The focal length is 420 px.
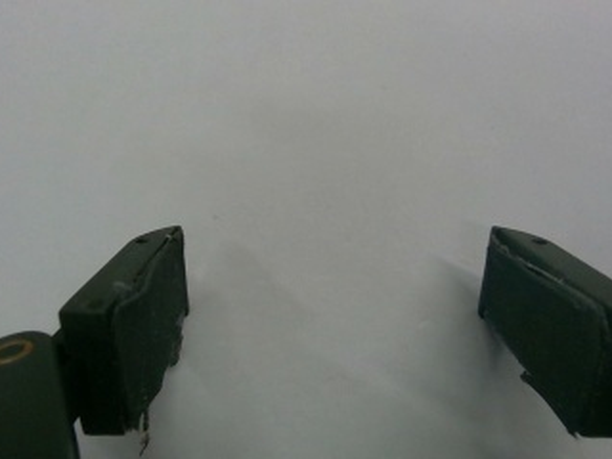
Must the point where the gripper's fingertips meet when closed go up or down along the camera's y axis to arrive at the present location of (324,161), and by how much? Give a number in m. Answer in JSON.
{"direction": "up", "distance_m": 0.030}

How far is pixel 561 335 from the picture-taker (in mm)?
69

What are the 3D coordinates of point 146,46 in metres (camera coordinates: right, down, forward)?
(-0.060, -0.068, 0.153)

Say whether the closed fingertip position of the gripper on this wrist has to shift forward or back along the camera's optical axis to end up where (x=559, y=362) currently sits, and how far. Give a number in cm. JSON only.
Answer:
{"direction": "back", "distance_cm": 4.3}

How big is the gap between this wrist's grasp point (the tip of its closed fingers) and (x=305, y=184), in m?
0.027

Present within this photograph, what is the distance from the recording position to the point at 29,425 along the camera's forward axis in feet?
0.150

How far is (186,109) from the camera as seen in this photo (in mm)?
138

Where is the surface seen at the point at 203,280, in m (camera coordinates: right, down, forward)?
(-0.027, 0.013, 0.110)

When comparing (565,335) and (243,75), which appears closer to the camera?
(565,335)

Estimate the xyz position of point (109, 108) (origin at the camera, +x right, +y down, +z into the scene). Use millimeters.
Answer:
(-66, -41, 138)

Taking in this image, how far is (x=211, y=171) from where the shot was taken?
0.126 meters

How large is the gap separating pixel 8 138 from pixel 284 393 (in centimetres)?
11.8

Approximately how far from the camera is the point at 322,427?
9.5cm

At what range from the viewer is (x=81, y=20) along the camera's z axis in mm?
160

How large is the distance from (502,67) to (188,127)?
0.115 meters

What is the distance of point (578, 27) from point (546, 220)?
0.097 metres

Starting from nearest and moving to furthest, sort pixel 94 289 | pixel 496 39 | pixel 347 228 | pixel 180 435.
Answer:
pixel 94 289 < pixel 180 435 < pixel 347 228 < pixel 496 39

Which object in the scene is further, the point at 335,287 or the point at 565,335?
the point at 335,287

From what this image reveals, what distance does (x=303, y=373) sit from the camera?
10.0 cm

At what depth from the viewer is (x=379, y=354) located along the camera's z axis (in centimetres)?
10.3

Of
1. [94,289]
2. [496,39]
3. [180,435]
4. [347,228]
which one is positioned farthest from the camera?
[496,39]

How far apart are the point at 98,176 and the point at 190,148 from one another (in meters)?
0.029

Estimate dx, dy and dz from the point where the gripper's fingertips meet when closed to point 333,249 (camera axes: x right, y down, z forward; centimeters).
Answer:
(0.1, -0.3, 0.3)

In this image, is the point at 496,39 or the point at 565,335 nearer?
the point at 565,335

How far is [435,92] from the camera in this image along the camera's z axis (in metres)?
0.146

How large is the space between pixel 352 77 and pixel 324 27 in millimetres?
29

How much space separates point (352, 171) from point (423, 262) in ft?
0.116
